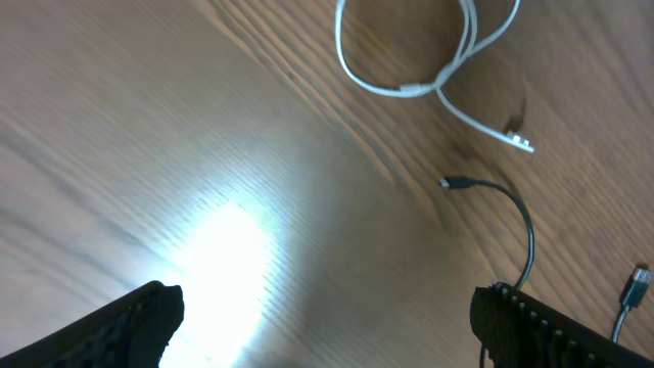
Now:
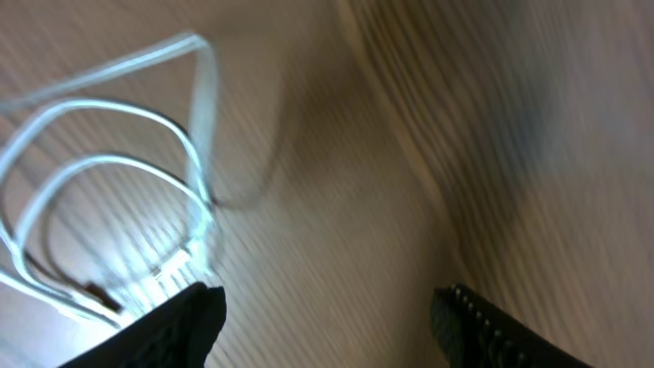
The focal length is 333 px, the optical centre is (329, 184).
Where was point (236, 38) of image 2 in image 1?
out of view
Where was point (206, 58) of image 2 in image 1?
out of view
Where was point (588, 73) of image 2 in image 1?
out of view
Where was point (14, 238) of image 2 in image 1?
out of view
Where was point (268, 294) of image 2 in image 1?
[77, 101]
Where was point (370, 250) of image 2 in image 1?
[139, 42]
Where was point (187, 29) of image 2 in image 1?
out of view
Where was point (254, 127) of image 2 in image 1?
out of view
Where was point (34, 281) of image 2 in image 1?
out of view
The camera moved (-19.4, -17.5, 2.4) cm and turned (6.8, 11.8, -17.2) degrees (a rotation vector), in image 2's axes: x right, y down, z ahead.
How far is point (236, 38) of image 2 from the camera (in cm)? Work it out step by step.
Same point in image 1: out of view, so can't triangulate
Depth ≈ 18.7 cm
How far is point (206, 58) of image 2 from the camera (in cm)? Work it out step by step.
Same point in image 1: out of view, so can't triangulate
Depth ≈ 18.6 cm
